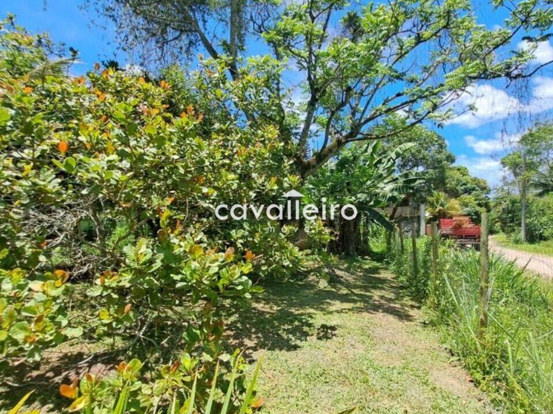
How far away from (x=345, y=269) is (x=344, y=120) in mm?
4681

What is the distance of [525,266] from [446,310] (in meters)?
1.36

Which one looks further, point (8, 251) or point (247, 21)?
point (247, 21)

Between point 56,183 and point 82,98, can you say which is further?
point 82,98

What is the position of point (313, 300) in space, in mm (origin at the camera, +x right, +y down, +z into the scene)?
(785, 1976, 6284)

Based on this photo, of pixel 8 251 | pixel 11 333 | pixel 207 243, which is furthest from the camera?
pixel 207 243

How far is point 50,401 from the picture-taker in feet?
9.13

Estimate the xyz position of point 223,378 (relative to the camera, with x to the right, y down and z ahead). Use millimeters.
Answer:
(-425, 1407, 2465)

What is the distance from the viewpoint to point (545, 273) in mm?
4547

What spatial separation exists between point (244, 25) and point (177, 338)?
350 inches

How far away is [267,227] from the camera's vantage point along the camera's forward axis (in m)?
4.10

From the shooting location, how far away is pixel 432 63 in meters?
7.47

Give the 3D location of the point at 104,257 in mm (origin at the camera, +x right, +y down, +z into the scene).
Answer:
(-1687, 505, 3027)

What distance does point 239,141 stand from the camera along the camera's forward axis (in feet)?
16.2

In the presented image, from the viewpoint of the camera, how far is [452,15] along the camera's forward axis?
6838mm

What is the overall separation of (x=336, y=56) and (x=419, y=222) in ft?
28.9

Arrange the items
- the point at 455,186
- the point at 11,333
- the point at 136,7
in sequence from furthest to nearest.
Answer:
the point at 455,186
the point at 136,7
the point at 11,333

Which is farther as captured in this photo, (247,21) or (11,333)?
(247,21)

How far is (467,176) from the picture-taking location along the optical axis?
37810 mm

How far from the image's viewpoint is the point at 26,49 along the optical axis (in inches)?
159

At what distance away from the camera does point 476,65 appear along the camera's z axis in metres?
6.44

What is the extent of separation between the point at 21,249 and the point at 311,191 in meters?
7.02

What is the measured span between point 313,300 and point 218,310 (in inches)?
152
